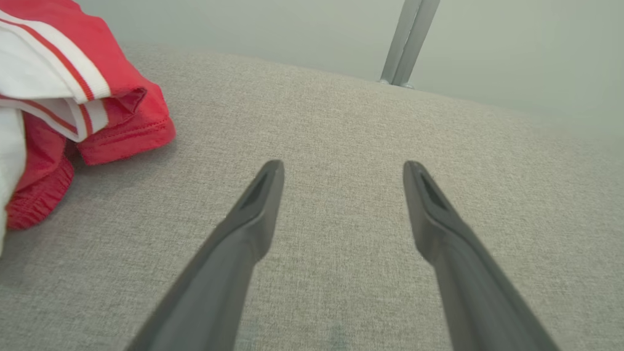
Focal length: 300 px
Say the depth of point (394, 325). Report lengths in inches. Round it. 7
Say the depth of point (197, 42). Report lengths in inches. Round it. 27
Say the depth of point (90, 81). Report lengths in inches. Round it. 6
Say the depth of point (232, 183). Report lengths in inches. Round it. 9
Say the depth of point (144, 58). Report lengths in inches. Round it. 14
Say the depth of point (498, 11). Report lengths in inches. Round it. 24
